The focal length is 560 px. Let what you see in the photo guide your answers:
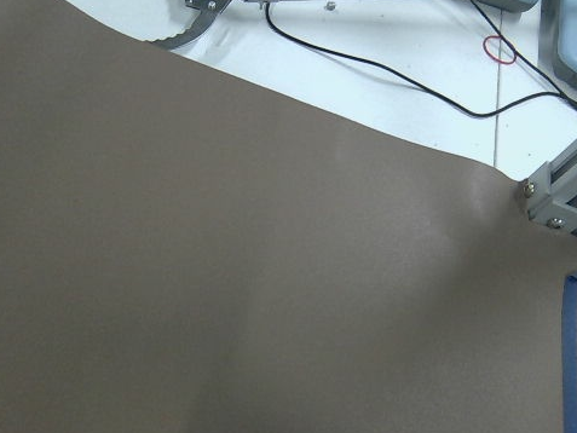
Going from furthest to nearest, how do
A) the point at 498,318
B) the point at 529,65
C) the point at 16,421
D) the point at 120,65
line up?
the point at 529,65, the point at 120,65, the point at 498,318, the point at 16,421

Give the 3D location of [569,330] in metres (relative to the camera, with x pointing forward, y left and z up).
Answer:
(0.317, -0.162, -0.066)

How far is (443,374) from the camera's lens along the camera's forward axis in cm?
28.4

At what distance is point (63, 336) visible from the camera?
0.816 ft

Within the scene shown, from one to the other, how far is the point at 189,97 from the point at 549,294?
9.54 inches

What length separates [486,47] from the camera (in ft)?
1.99

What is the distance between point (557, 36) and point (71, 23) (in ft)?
1.74

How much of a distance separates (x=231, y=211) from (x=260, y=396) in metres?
0.10

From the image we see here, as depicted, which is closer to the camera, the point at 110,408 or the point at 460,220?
the point at 110,408

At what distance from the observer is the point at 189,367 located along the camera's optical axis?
0.837ft

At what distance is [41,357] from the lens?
0.795ft

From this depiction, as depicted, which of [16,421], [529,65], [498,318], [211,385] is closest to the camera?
[16,421]

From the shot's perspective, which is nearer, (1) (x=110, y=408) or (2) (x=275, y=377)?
(1) (x=110, y=408)

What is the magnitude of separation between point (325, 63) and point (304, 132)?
0.703 ft

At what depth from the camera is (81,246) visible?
0.890 feet

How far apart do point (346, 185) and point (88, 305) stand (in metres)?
0.15

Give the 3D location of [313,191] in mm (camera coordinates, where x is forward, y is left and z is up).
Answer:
(321, -15, 14)

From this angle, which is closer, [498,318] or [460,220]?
[498,318]

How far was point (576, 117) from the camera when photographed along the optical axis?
58.8 cm

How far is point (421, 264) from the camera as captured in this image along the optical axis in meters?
0.31

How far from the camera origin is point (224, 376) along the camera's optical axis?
0.26 m

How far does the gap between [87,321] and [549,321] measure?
0.816 ft

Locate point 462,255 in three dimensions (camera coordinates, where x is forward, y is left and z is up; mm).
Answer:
(325, -102, -23)
